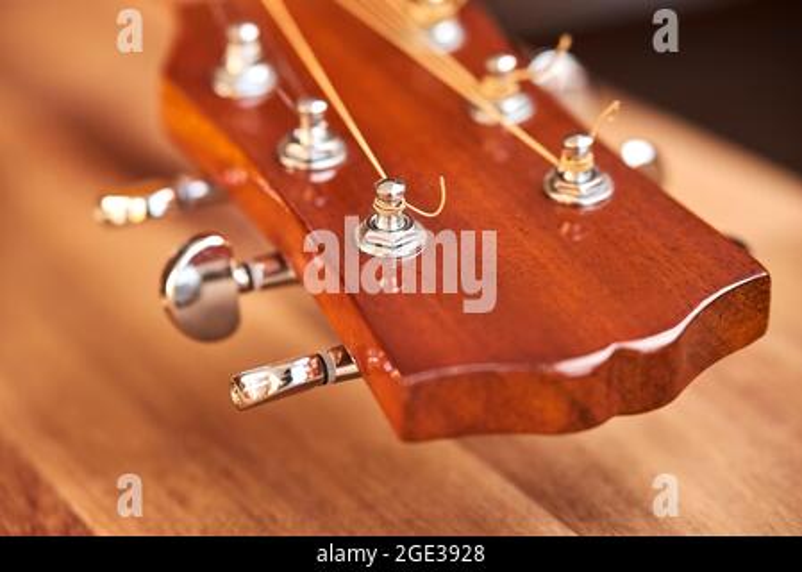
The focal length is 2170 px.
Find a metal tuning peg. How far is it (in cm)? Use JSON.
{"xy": [215, 285], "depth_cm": 42.8}
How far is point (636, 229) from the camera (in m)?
0.409
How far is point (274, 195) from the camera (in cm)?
42.9
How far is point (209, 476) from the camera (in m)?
0.455
